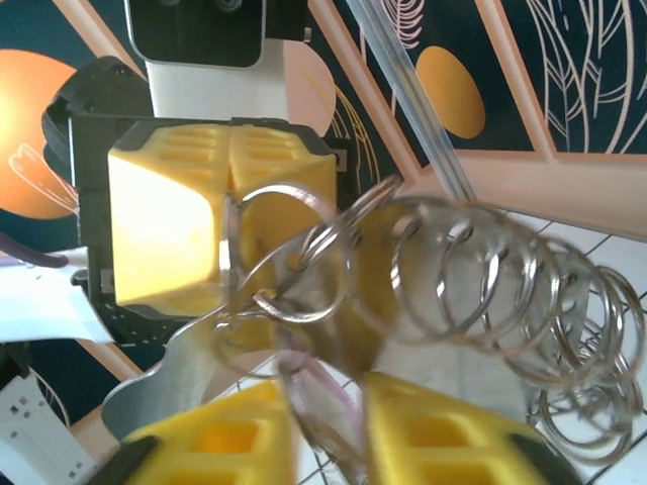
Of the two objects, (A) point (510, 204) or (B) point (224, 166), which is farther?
(A) point (510, 204)

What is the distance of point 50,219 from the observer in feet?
2.20

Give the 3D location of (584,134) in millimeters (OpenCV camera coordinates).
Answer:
(340, -145, 513)

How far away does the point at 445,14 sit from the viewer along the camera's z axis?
59.2cm

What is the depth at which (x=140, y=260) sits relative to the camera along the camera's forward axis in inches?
3.17

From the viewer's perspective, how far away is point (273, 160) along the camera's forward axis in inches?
3.56

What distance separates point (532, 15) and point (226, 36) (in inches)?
19.09

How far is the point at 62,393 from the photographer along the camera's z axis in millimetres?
743

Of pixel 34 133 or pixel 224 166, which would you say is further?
pixel 34 133

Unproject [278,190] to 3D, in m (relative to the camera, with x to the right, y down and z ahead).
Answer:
(-0.008, -0.010, 0.074)

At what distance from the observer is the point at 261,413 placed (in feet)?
0.23

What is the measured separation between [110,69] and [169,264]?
0.573ft

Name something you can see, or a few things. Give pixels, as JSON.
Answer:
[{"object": "key", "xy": [318, 388]}]

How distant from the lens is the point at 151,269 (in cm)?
7.9

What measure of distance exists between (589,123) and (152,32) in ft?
1.79

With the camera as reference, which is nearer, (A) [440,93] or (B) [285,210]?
(B) [285,210]

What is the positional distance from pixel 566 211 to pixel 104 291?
2.212ft

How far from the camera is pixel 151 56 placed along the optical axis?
5.11 inches
